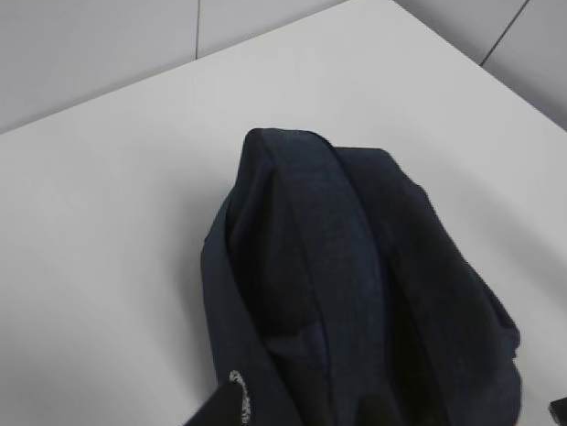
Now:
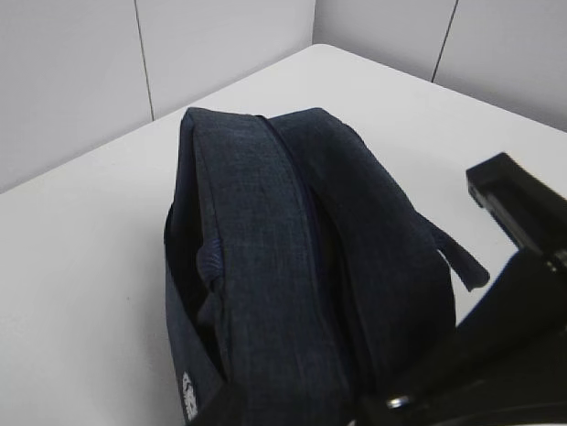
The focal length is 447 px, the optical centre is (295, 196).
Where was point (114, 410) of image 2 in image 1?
[172, 344]
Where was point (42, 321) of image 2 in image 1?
[122, 249]
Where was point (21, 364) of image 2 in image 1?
[102, 283]
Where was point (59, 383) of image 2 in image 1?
[132, 309]
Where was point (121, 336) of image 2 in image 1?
[185, 281]
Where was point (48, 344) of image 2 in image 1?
[125, 272]
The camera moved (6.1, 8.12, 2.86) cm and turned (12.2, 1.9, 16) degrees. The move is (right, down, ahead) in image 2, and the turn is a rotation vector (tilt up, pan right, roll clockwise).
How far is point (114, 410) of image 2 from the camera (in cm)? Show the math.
Same point in image 1: (172, 344)
Lens distortion: small
Corrected for the turn = (172, 344) rotated by (-12.2, -1.9, -16) degrees = (207, 496)
Disparity in x = 207 - 114 = 93 px
Pixels from centre = 207 - 295 = -88 px
Depth = (focal length · move right - pixels from centre · move ahead) / disparity = (447 · 6.1 - (-88) · 2.86) / 93 = (2726.7 - (-251.68)) / 93 = 2978.38 / 93 = 32.0 cm
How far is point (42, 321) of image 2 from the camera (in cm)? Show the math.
Same point in image 1: (122, 249)
Lens distortion: small
Corrected for the turn = (122, 249) rotated by (-12.2, -1.9, -16) degrees = (130, 402)
Disparity in x = 130 - 42 = 88 px
Pixels from centre = 130 - 295 = -165 px
Depth = (focal length · move right - pixels from centre · move ahead) / disparity = (447 · 6.1 - (-165) · 2.86) / 88 = (2726.7 - (-471.9)) / 88 = 3198.6 / 88 = 36.3 cm
